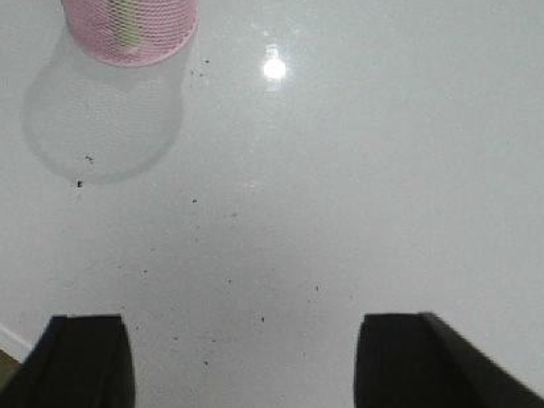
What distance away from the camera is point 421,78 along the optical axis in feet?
1.313

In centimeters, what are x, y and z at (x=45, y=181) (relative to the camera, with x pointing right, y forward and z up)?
(-12.7, 35.6, 1.3)

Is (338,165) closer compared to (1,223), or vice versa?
(1,223)

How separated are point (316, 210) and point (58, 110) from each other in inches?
6.31

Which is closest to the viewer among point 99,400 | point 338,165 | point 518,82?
point 99,400

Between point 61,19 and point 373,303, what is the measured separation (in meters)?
0.252

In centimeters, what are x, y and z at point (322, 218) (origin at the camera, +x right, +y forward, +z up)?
(2.8, 36.2, -0.8)

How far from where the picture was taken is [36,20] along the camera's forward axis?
39.3 cm

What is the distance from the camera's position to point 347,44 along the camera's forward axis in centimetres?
40.5

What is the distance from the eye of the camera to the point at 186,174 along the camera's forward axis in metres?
0.365

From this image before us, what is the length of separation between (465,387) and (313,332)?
25.3cm

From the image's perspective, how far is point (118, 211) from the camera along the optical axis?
1.161 feet

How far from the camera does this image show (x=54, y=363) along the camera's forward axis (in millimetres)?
96

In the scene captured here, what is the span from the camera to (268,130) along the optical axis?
14.93 inches

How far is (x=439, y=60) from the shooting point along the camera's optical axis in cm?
40.6

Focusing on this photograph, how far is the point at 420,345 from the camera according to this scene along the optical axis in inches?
4.10

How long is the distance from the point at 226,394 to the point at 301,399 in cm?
3.7

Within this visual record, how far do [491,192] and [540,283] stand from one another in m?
0.055

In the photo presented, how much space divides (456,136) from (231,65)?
5.47 inches

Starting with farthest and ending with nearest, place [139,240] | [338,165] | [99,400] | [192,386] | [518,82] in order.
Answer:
1. [518,82]
2. [338,165]
3. [139,240]
4. [192,386]
5. [99,400]

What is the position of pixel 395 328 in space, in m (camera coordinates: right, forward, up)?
(0.020, 0.109, -0.020)

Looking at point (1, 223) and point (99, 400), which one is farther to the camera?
point (1, 223)
